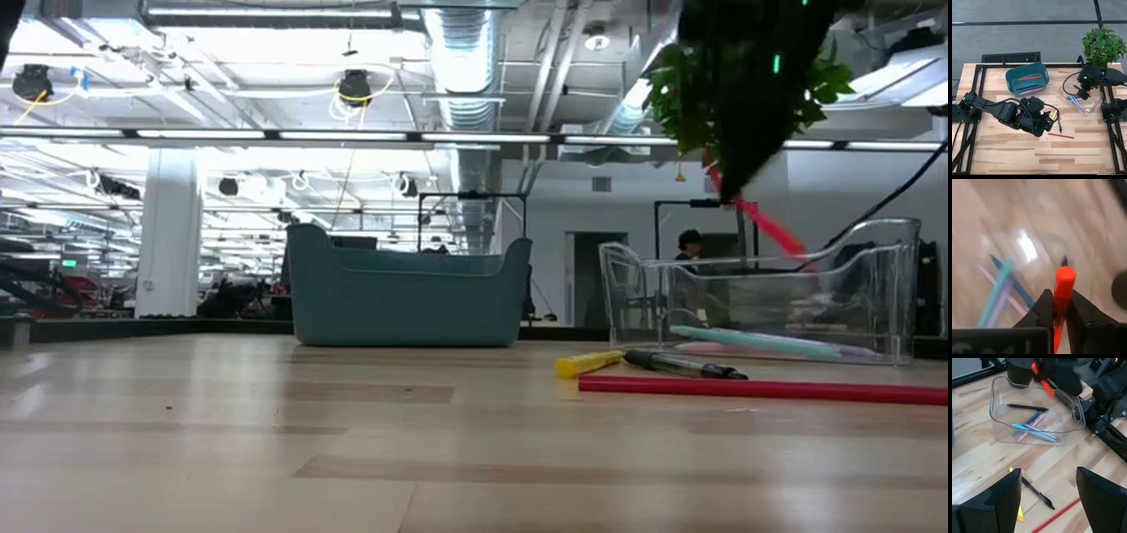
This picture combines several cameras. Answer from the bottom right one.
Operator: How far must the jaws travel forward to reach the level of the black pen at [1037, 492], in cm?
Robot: Approx. 24.9 centimetres
